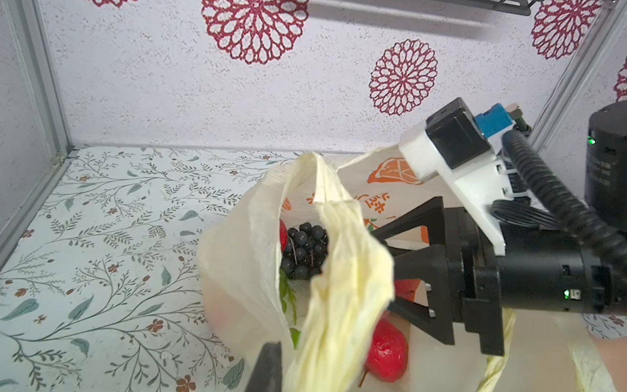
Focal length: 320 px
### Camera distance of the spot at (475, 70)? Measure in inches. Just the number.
30.5

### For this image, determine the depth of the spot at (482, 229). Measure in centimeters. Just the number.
19.2

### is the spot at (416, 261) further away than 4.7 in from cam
yep

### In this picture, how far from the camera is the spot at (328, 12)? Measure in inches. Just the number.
24.0

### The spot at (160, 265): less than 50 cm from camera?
yep

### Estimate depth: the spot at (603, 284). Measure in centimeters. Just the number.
18.5

